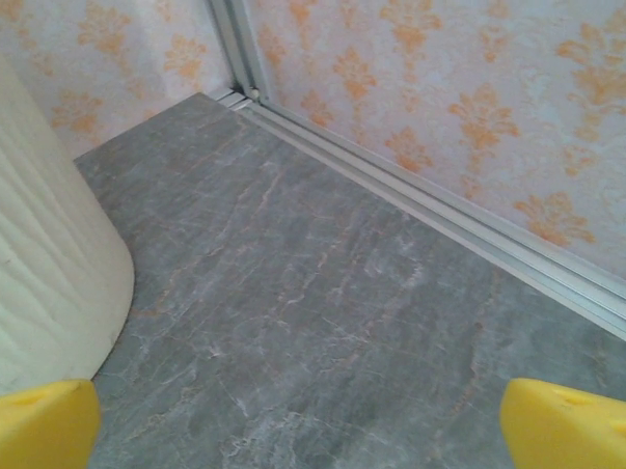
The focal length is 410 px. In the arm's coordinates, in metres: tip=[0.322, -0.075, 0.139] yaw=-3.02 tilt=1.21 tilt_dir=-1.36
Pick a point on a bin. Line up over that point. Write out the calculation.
Bin: at (24, 260)
Where the gripper would land: below the image
Offset right in the image: about -0.144 m
Offset up in the image: about 0.091 m
Image right, in the arm's axes = (cos(yaw), sin(yaw)) = (cos(-3.02), sin(-3.02)) = (-0.993, -0.121)
Image up, in the arm's axes = (-sin(yaw), cos(yaw)) = (0.121, -0.993)
Move = offset right * image right + offset up * image up = -0.144 * (-0.993, -0.121) + 0.091 * (0.121, -0.993) = (0.154, -0.073) m
Goal = tip + move = (0.322, -0.075) + (0.154, -0.073) = (0.476, -0.148) m
Distance to move = sqrt(0.154^2 + (-0.073)^2) = 0.170 m
Already lined up (within 0.02 m)? 0.170 >= 0.02, so no
